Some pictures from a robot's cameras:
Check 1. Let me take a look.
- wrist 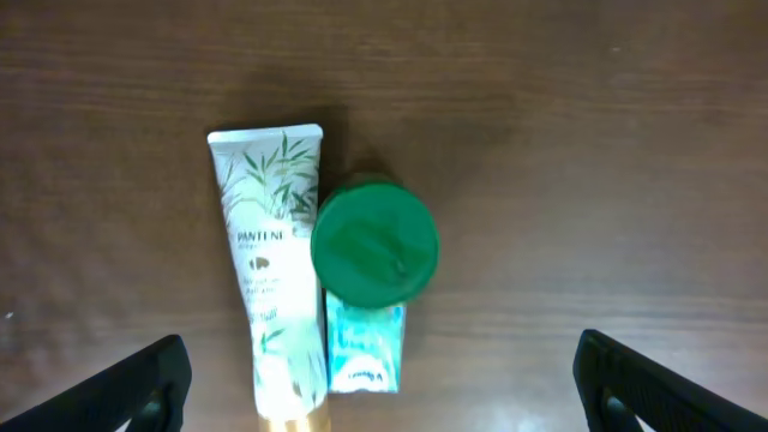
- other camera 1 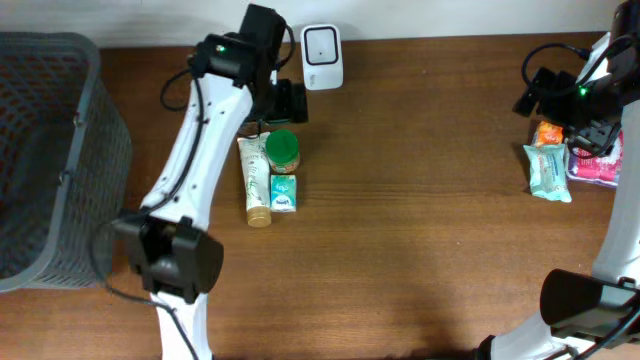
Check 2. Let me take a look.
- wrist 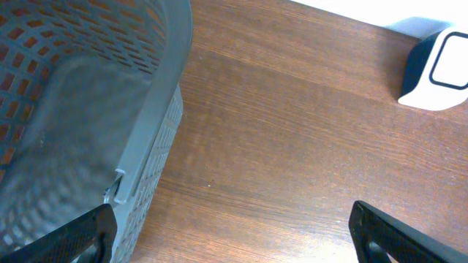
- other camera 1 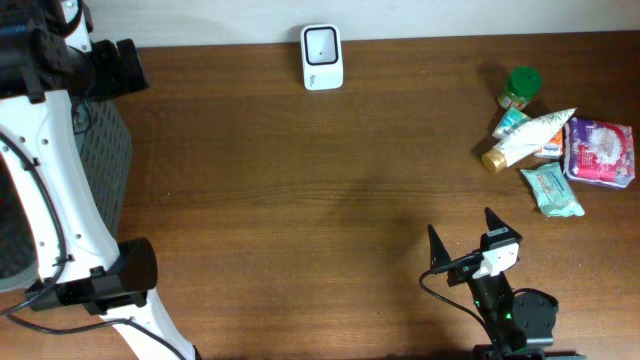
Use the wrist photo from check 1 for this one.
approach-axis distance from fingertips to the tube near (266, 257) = 5.2 inches
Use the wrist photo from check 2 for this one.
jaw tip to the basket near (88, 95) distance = 16.6 inches
